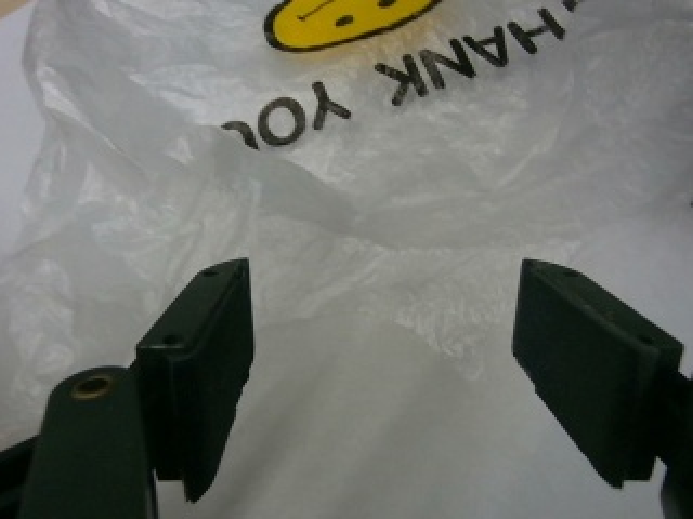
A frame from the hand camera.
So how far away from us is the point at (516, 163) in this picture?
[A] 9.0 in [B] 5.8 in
[A] 9.0 in
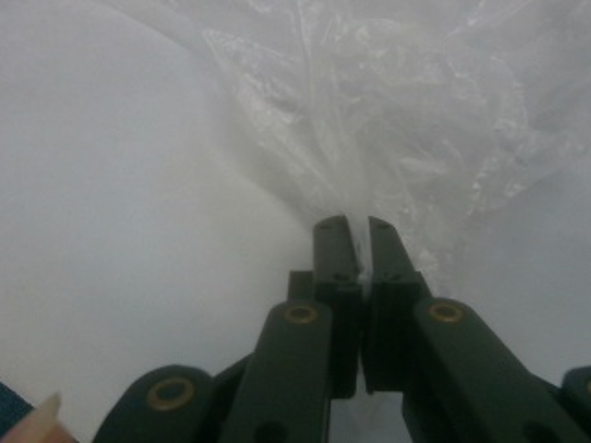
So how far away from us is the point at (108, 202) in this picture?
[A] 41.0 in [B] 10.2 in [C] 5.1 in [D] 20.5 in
[C] 5.1 in
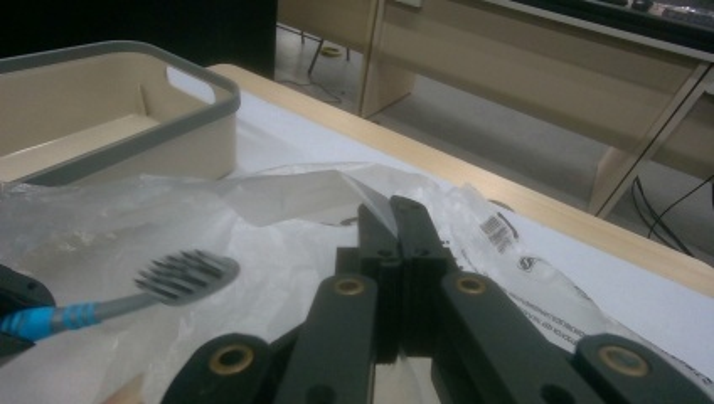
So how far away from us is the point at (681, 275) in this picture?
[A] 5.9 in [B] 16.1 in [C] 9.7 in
[B] 16.1 in
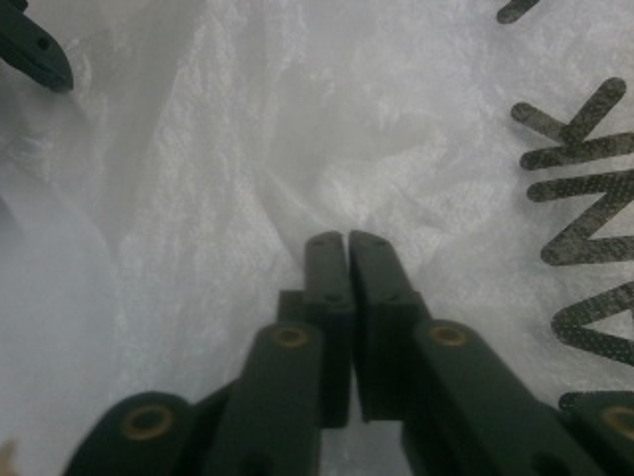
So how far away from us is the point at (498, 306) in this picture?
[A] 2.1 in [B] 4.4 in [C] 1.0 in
[B] 4.4 in
